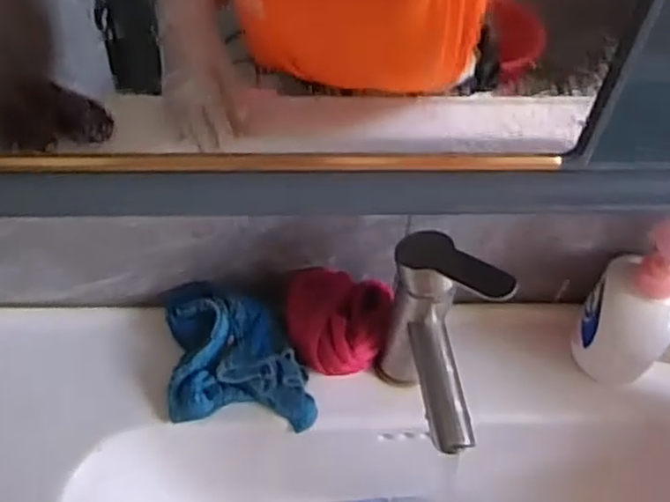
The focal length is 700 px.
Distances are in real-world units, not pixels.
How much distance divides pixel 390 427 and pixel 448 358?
7.89 inches

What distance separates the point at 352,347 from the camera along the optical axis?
1.949 ft

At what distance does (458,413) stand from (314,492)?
9.43 inches

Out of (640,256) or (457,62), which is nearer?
(640,256)

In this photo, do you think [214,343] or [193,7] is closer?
[214,343]

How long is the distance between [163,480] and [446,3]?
0.521 metres

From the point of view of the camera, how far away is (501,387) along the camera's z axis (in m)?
0.683

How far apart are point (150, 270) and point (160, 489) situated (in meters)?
0.191

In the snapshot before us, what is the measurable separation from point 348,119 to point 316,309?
221mm

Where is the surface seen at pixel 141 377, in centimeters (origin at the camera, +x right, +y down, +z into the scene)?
(-16.8, 11.0, 60.7)

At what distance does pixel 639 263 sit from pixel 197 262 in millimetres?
367

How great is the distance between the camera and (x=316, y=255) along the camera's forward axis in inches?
24.09

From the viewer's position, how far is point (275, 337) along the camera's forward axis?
0.607 meters

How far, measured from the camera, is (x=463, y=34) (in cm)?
74.1

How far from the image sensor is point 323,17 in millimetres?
700

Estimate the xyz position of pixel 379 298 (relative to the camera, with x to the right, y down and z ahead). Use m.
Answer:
(0.039, 0.041, 0.614)

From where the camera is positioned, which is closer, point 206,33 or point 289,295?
point 289,295

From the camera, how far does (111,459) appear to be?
0.586m

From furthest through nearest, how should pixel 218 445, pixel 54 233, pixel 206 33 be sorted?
pixel 206 33, pixel 218 445, pixel 54 233

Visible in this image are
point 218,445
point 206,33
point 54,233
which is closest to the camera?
point 54,233

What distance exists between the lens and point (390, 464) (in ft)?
2.284

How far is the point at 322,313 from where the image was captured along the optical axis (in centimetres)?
59.1

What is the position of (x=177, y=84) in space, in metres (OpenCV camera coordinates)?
(-0.168, -0.178, 0.746)
